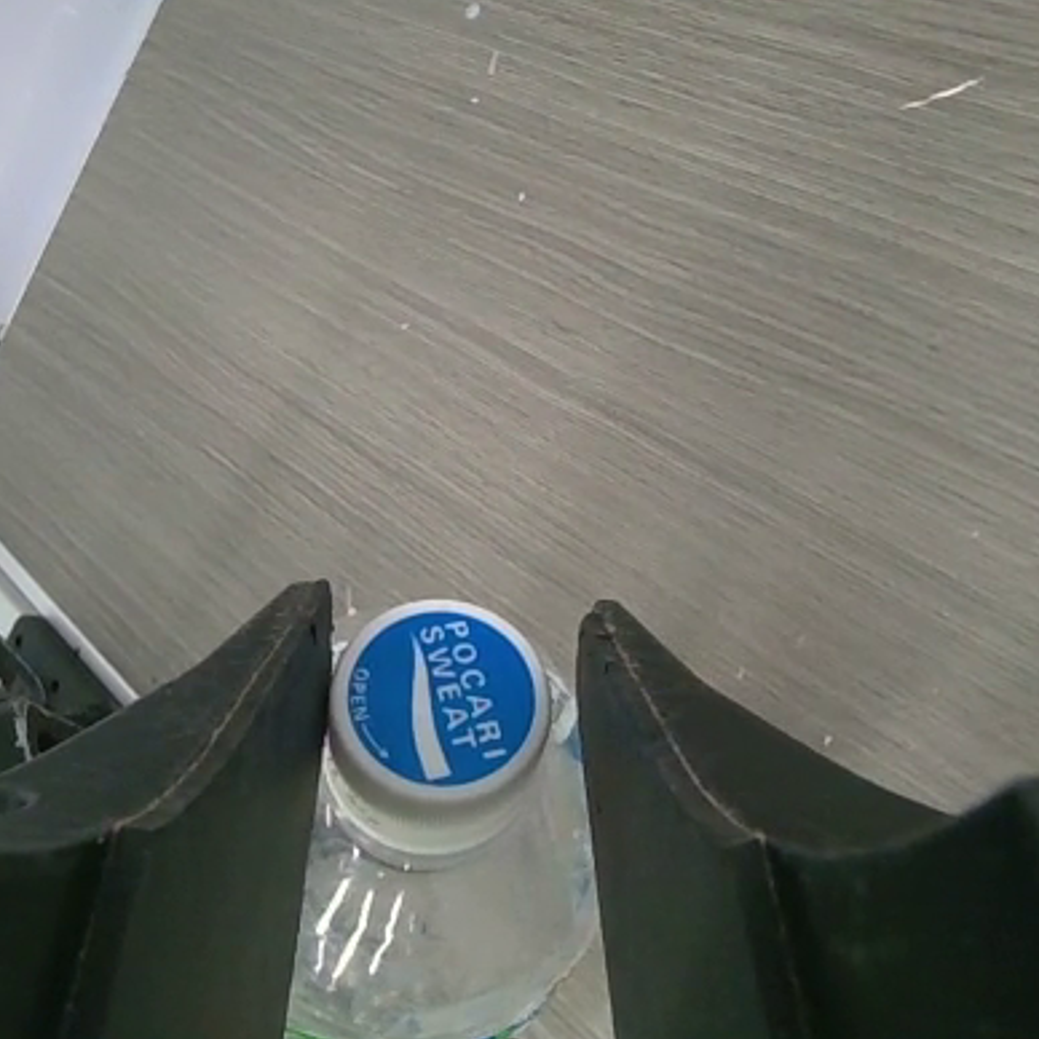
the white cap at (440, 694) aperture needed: 0.027 m
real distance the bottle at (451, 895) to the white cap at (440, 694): 0.035 m
